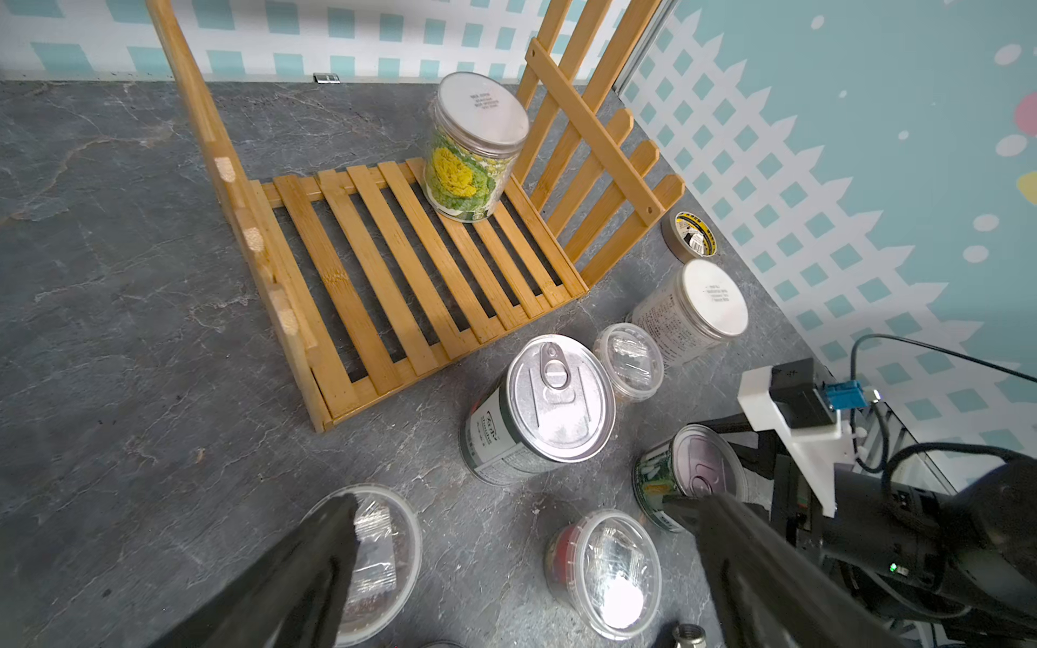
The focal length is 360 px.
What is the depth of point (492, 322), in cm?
34.4
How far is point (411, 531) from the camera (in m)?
0.207
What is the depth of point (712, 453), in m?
0.321
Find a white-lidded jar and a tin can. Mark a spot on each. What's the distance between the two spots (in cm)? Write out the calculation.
White-lidded jar: pixel (693, 316), depth ≈ 35.0 cm
Tin can: pixel (693, 466), depth ≈ 30.8 cm
Gap in the image plane ≈ 12.1 cm
Depth gap = 35.0 - 30.8 = 4.2 cm
Straight-line distance = √(gap in the image plane² + depth gap²) = √(12.1² + 4.2²) = 12.8 cm
